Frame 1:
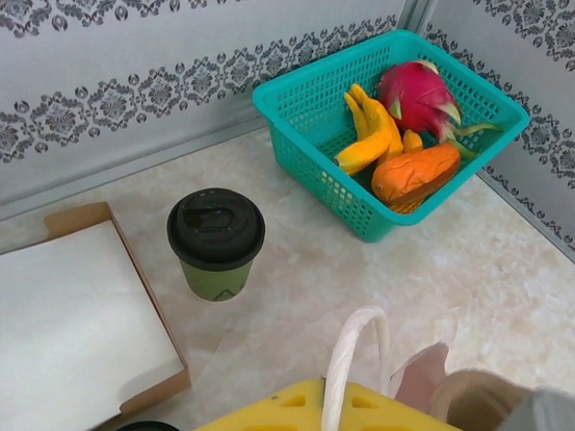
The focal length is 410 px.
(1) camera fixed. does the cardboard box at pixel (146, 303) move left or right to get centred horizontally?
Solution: Right
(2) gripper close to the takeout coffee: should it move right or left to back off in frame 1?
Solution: Right
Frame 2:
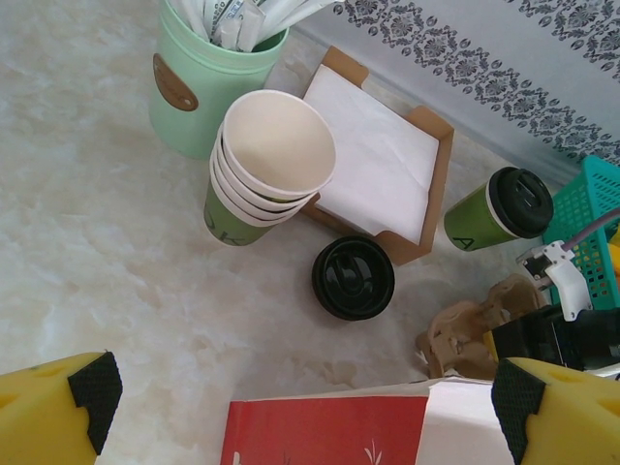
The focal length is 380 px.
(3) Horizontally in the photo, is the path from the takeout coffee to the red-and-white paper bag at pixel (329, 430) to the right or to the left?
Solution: Left
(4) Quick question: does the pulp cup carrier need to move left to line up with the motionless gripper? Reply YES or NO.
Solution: YES
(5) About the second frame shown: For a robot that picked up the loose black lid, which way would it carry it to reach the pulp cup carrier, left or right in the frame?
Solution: Right
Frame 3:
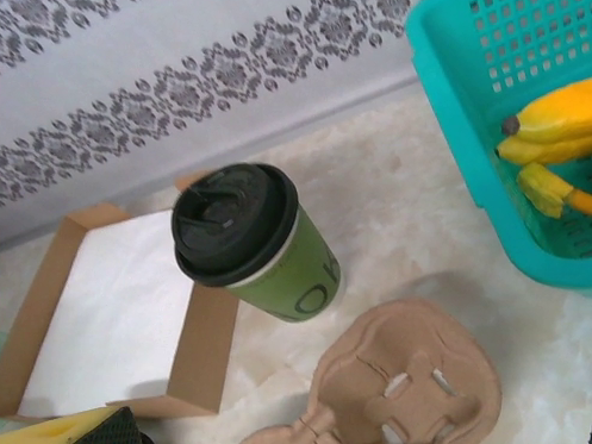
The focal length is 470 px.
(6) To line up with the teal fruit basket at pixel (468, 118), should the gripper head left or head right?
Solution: Right
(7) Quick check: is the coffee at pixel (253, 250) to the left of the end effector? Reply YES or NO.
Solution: YES
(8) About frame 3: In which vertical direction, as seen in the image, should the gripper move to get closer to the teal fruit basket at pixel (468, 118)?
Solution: Up
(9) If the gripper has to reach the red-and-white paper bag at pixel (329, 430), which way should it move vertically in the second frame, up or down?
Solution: Down
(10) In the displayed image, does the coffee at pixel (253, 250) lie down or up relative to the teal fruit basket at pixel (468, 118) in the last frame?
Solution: Down
